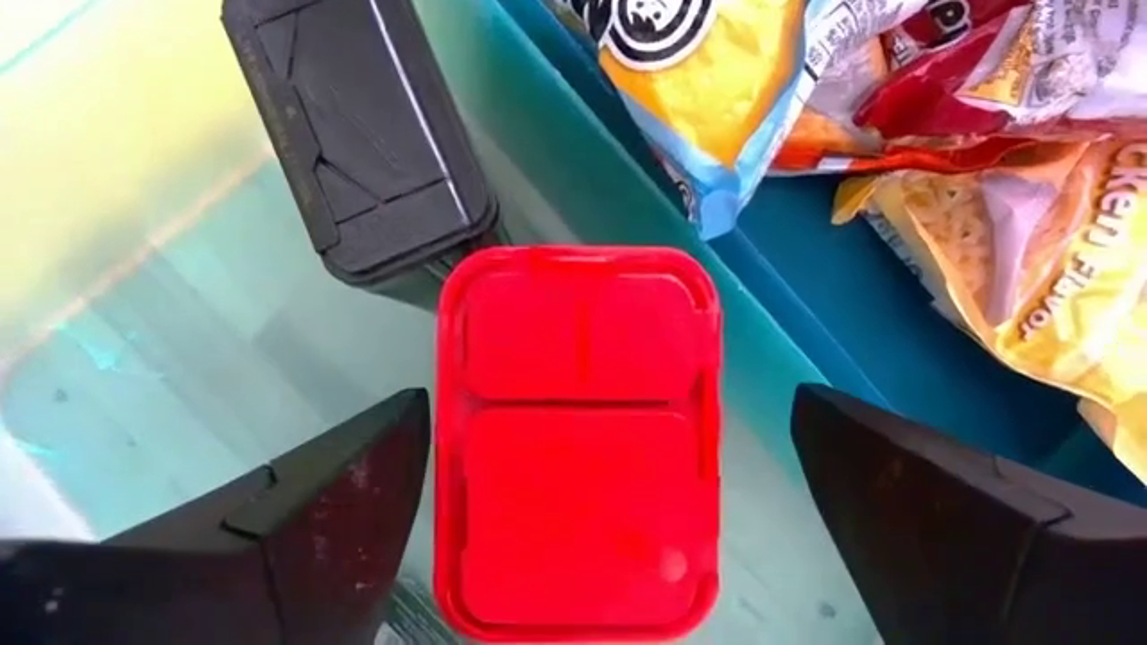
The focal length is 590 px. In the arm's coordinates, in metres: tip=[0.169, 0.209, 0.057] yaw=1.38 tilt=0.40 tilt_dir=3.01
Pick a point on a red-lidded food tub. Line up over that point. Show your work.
Red-lidded food tub: at (577, 439)
Spot straight below the gripper: (627, 418)
Error right in the image ~ -0.009 m
Error up in the image ~ -0.003 m
Image right, in the arm's axes = (cos(yaw), sin(yaw)) = (cos(1.38), sin(1.38)) = (0.190, 0.982)
Image up, in the arm's axes = (-sin(yaw), cos(yaw)) = (-0.982, 0.190)
Move = error right * image right + error up * image up = -0.009 * (0.190, 0.982) + (-0.003) * (-0.982, 0.190) = (0.001, -0.009) m
New position = tip + move = (0.169, 0.209) + (0.001, -0.009) = (0.170, 0.200) m
Length of the move = sqrt(0.001**2 + (-0.009)**2) = 0.009 m
Lined up before moving (within 0.02 m)? 0.009 < 0.02, so yes
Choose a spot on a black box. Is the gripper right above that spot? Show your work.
Black box: at (359, 146)
Spot straight below the gripper: (627, 418)
Error right in the image ~ -0.047 m
Error up in the image ~ 0.047 m
Image right, in the arm's axes = (cos(yaw), sin(yaw)) = (cos(1.38), sin(1.38)) = (0.190, 0.982)
Image up, in the arm's axes = (-sin(yaw), cos(yaw)) = (-0.982, 0.190)
Move = error right * image right + error up * image up = -0.047 * (0.190, 0.982) + 0.047 * (-0.982, 0.190) = (-0.055, -0.037) m
New position = tip + move = (0.169, 0.209) + (-0.055, -0.037) = (0.114, 0.172) m
Length of the move = sqrt((-0.055)**2 + (-0.037)**2) = 0.066 m
Lined up (within 0.02 m)? 0.066 >= 0.02, so no
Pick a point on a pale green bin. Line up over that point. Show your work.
Pale green bin: at (162, 359)
Spot straight below the gripper: (627, 418)
Error right in the image ~ -0.140 m
Error up in the image ~ 0.009 m
Image right, in the arm's axes = (cos(yaw), sin(yaw)) = (cos(1.38), sin(1.38)) = (0.190, 0.982)
Image up, in the arm's axes = (-sin(yaw), cos(yaw)) = (-0.982, 0.190)
Move = error right * image right + error up * image up = -0.140 * (0.190, 0.982) + 0.009 * (-0.982, 0.190) = (-0.035, -0.136) m
New position = tip + move = (0.169, 0.209) + (-0.035, -0.136) = (0.134, 0.073) m
Length of the move = sqrt((-0.035)**2 + (-0.136)**2) = 0.140 m
Lined up before moving (within 0.02 m)? 0.140 >= 0.02, so no
